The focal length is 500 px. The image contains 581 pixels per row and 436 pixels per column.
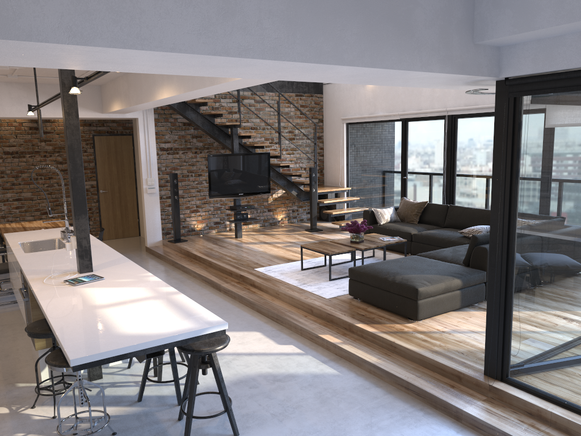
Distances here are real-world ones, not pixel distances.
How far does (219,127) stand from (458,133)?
13.2ft

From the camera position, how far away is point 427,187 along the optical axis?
28.3 feet

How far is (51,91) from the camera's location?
7842 millimetres

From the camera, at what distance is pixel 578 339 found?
3.06m

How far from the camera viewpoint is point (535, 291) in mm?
3262

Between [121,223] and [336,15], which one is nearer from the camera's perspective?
[336,15]

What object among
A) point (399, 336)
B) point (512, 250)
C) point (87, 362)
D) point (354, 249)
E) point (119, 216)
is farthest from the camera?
point (119, 216)

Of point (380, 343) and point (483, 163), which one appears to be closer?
point (380, 343)

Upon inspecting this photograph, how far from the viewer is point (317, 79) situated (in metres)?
3.00

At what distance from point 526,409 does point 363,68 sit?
2406 mm

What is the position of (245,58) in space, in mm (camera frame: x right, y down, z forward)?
(-196, -726, 2188)

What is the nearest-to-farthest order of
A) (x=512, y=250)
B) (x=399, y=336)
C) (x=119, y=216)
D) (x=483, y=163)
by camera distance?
(x=512, y=250) → (x=399, y=336) → (x=483, y=163) → (x=119, y=216)

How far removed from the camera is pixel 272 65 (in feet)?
7.88

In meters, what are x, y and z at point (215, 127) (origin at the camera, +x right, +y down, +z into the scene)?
(-1.33, -1.74, 8.90)

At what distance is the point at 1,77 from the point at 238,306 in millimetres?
4645

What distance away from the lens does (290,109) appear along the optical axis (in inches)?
403

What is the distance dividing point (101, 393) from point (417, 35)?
133 inches

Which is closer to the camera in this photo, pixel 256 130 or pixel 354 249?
pixel 354 249

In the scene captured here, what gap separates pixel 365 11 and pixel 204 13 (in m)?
0.87

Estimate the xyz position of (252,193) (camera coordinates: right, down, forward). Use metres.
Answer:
(-0.68, -0.57, 8.93)

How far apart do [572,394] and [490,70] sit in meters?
2.07

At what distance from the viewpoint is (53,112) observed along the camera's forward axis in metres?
7.89

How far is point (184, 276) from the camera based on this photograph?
7329 mm
